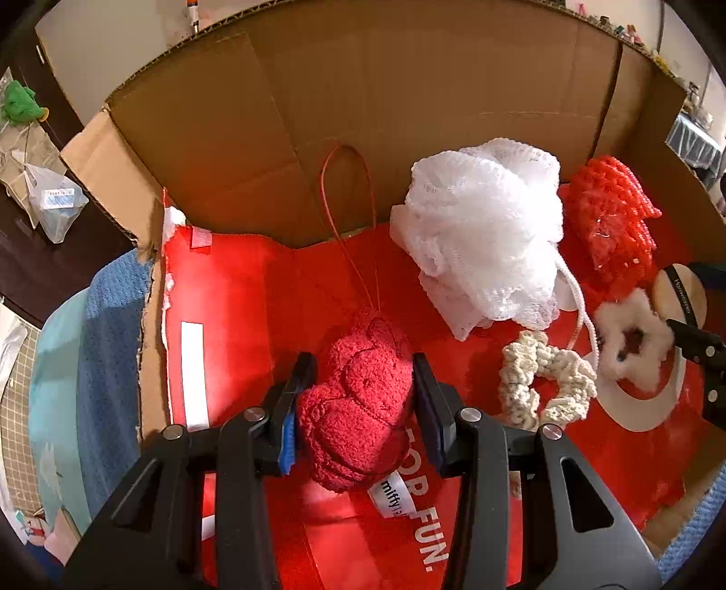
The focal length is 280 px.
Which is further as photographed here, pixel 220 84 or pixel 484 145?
pixel 484 145

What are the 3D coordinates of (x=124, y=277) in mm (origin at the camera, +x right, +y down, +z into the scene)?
(-216, -11, 189)

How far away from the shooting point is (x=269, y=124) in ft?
0.320

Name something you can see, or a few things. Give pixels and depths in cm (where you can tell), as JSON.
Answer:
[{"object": "blue towel", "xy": [109, 363]}, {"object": "red-lined cardboard box", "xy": [363, 114], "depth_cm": 10.4}, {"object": "red knitted net", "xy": [607, 227]}, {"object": "red plush toy", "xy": [358, 409], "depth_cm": 7.8}, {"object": "white mesh bath pouf", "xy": [485, 232]}, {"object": "cream scrunchie", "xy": [544, 381], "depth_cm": 11.0}]

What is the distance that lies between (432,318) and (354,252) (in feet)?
0.197

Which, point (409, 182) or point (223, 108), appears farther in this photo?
point (409, 182)

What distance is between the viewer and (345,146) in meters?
0.117

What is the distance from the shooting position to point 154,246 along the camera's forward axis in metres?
0.096

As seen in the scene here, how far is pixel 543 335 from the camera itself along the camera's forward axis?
108 millimetres

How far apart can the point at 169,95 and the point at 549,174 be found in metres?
0.160

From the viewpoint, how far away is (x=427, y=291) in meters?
0.116

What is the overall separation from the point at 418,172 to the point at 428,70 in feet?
0.157

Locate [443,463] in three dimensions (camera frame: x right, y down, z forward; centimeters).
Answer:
(2.2, 4.5, 6.1)

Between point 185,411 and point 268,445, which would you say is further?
point 185,411

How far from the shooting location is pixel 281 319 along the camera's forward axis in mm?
135

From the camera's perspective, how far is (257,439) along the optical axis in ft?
0.221

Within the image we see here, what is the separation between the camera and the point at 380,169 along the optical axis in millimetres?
133

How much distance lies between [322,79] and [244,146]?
1.73 inches
